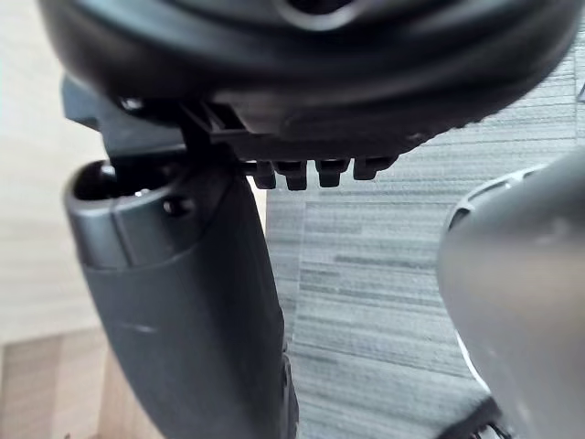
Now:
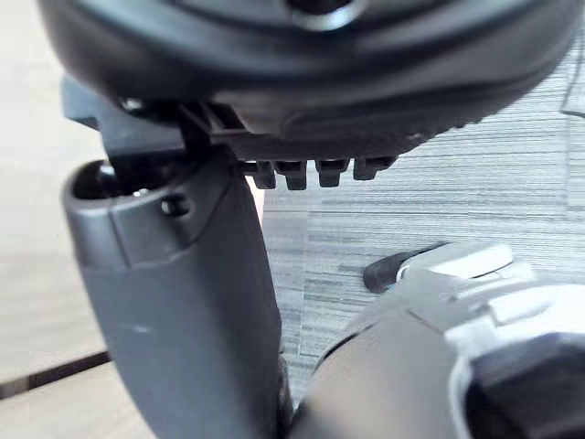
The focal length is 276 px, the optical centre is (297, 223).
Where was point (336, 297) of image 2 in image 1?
[332, 287]
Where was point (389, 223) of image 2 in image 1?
[387, 214]
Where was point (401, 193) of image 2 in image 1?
[400, 183]
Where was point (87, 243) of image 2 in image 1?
on the gripper
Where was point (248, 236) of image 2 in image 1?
on the gripper
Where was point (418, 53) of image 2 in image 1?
on the gripper
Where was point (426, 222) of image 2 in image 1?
[424, 213]
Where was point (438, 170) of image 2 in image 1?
[438, 159]
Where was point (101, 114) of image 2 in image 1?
on the gripper
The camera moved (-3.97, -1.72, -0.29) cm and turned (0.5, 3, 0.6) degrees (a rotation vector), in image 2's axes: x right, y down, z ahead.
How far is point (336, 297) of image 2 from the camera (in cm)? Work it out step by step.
In image 1: (332, 287)
Lens distortion: small
With the camera's turn undone = (332, 287) rotated by (-0.5, -3, -0.6) degrees = (318, 289)
Disparity in x = 318 - 336 = -18 px
Pixels from centre = 318 - 297 = 21 px
Depth = (focal length * move right - pixels from centre * move ahead) / disparity = (276 * (-3.97) - 21 * (-0.29)) / (-18) = (-1095.72 - (-6.09)) / (-18) = -1089.63 / (-18) = 60.5 cm
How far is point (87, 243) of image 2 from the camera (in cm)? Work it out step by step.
In image 1: it moves with the camera, so can't triangulate
Depth: about 4.7 cm
